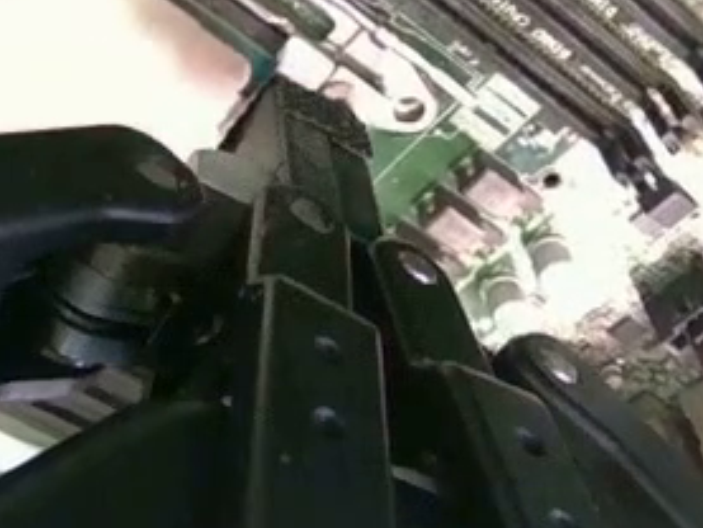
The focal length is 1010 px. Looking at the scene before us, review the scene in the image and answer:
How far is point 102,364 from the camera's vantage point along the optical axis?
0.111m

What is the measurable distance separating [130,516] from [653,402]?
0.178m

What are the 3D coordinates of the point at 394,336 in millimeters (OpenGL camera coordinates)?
(5, -8, -117)

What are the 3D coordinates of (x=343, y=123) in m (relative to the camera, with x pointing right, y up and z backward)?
(-0.001, 0.024, -0.168)

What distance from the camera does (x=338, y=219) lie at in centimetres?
13.4

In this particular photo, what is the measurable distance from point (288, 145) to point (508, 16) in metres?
0.047

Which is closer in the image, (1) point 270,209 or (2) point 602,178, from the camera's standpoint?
(1) point 270,209

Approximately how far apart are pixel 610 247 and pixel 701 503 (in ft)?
0.319

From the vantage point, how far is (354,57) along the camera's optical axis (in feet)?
0.562

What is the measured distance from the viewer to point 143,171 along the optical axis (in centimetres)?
11.2

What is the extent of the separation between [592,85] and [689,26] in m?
0.018

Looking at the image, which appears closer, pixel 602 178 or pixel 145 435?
pixel 145 435

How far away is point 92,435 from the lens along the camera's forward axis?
83 mm

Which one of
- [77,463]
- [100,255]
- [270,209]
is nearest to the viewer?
[77,463]

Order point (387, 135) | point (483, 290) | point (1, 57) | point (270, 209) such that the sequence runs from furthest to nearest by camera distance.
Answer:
point (483, 290)
point (387, 135)
point (1, 57)
point (270, 209)

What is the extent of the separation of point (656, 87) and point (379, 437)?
111 millimetres

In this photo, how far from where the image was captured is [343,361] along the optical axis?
3.79 inches

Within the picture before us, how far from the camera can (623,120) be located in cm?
18.3

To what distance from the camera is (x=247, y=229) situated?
0.402 feet

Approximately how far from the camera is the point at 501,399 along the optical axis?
10.4 centimetres

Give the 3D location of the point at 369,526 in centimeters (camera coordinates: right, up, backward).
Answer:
(0.1, -2.0, -7.8)

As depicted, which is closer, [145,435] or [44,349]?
[145,435]

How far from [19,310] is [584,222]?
0.126m
